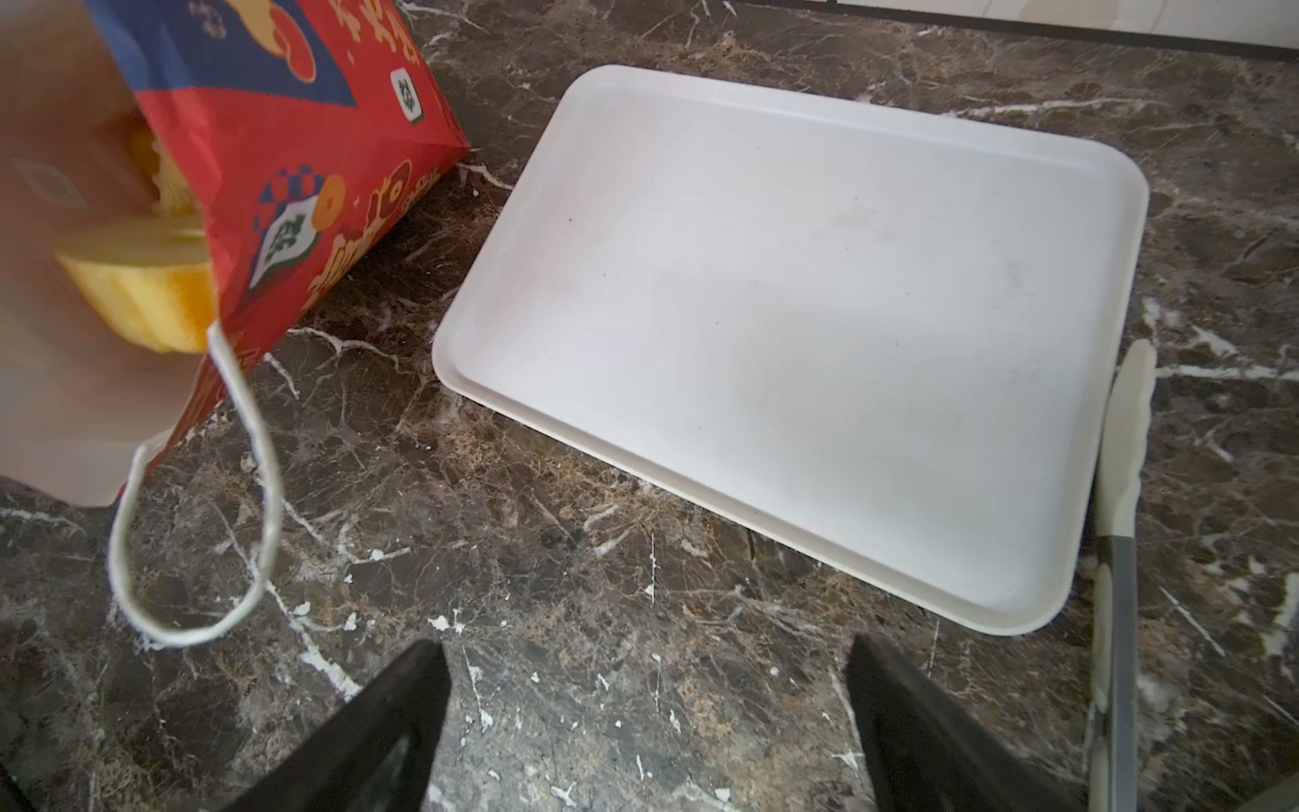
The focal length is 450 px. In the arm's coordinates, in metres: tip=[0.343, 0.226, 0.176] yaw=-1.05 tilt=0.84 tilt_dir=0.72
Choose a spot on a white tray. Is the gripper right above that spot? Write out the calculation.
White tray: pixel (795, 300)
Where the gripper would land: (709, 609)
Gap right in the picture: about 0.062 m
Gap up in the picture: about 0.167 m
Picture right, in the arm's axes = (cos(yaw), sin(yaw)) = (cos(-1.05), sin(-1.05)) = (0.498, -0.867)
Picture up, in the arm's axes = (-sin(yaw), cos(yaw)) = (0.867, 0.498)
Move = gap right * picture right + gap up * picture up = 0.062 * (0.498, -0.867) + 0.167 * (0.867, 0.498) = (0.176, 0.029) m
New position = tip + move = (0.343, 0.226) + (0.176, 0.029) = (0.519, 0.255) m
Length of the move = sqrt(0.176^2 + 0.029^2) = 0.178 m
Lined up (within 0.02 m)? 0.178 >= 0.02, so no
